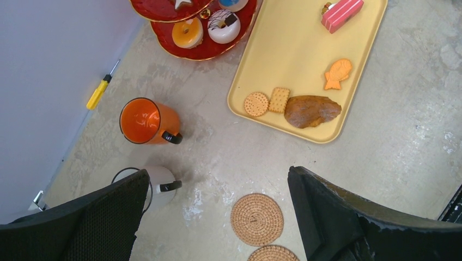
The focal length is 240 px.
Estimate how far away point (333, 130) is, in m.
0.427
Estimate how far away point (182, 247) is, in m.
0.480
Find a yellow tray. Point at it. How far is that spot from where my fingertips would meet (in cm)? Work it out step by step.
Where the fingertips would meet: at (222, 172), depth ≈ 14.8 cm
Yellow tray: at (292, 51), depth ≈ 45.7 cm
Ahead = object depth - fingertip depth = 45.7 - 14.8 = 30.9 cm
Right of the fingertips ≈ 12.2 cm
Down from the fingertips ≈ -18.3 cm
Total distance = √(ahead² + right² + down²) = √(30.9² + 12.2² + (-18.3)²) = 37.9 cm
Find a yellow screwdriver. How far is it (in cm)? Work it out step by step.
Pixel: (100, 89)
Edge pixels: (88, 109), (118, 59)
Apparent span = √((118 - 88)² + (109 - 59)²) = 58 px
Actual span ≈ 14.2 cm
Distance from the camera = focal length · actual span / apparent span = 240 · 14.2 / 58 = 58.8 cm
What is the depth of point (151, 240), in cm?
49.7
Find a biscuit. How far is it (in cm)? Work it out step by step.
Pixel: (281, 92)
Edge pixels: (276, 112), (282, 88)
Apparent span = √((282 - 276)² + (112 - 88)²) = 25 px
Actual span ≈ 4.7 cm
Distance from the camera = focal length · actual span / apparent span = 240 · 4.7 / 25 = 45.1 cm
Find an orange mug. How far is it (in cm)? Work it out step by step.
Pixel: (148, 119)
Edge pixels: (119, 120), (179, 120)
Apparent span = 179 - 119 = 60 px
Actual span ≈ 11.3 cm
Distance from the camera = focal length · actual span / apparent span = 240 · 11.3 / 60 = 45.2 cm
